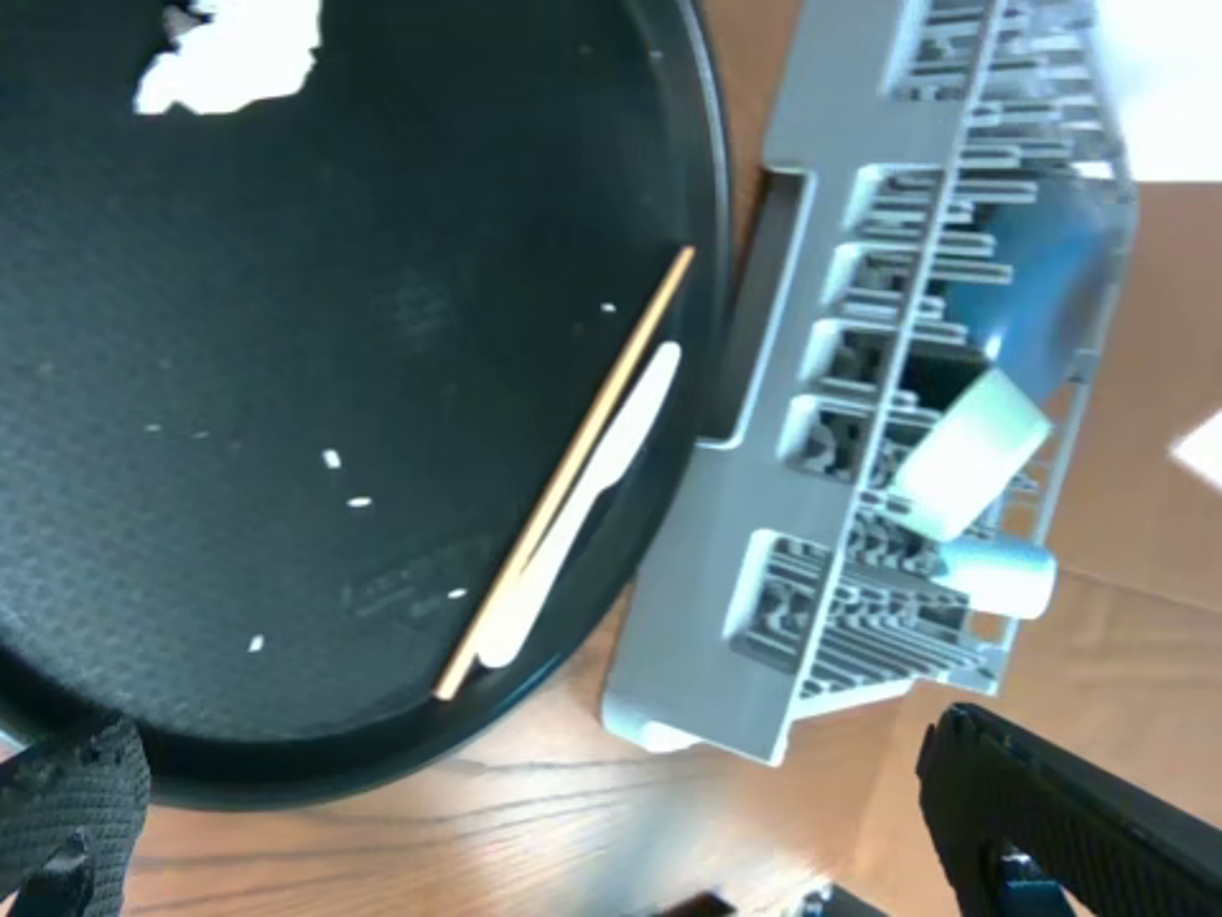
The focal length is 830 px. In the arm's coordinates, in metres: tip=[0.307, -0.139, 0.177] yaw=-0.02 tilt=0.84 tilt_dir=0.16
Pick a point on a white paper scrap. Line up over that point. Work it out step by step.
White paper scrap: at (232, 52)
Where the gripper would land: (12, 433)
Error right in the image ≈ 0.064 m
Error up in the image ≈ 0.094 m
Image right, in the arm's axes = (cos(yaw), sin(yaw)) = (cos(-0.02), sin(-0.02)) = (1.000, -0.020)
Image up, in the arm's axes = (-sin(yaw), cos(yaw)) = (0.020, 1.000)
Move = error right × image right + error up × image up = 0.064 × (1.000, -0.020) + 0.094 × (0.020, 1.000) = (0.066, 0.093) m
Target = tip + move = (0.307, -0.139) + (0.066, 0.093) = (0.373, -0.046) m
Length of the move = √(0.066² + 0.093²) = 0.114 m
Lined up to begin with (within 0.02 m)? 0.114 ≥ 0.02, so no
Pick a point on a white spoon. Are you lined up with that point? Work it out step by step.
White spoon: at (591, 497)
Where the gripper would land: (12, 433)
Error right in the image ≈ 0.231 m
Error up in the image ≈ -0.079 m
Image right, in the arm's axes = (cos(yaw), sin(yaw)) = (cos(-0.02), sin(-0.02)) = (1.000, -0.020)
Image up, in the arm's axes = (-sin(yaw), cos(yaw)) = (0.020, 1.000)
Move = error right × image right + error up × image up = 0.231 × (1.000, -0.020) + (-0.079) × (0.020, 1.000) = (0.229, -0.084) m
Target = tip + move = (0.307, -0.139) + (0.229, -0.084) = (0.536, -0.223) m
Length of the move = √(0.229² + (-0.084)²) = 0.244 m
Lined up (within 0.02 m)? 0.244 ≥ 0.02, so no
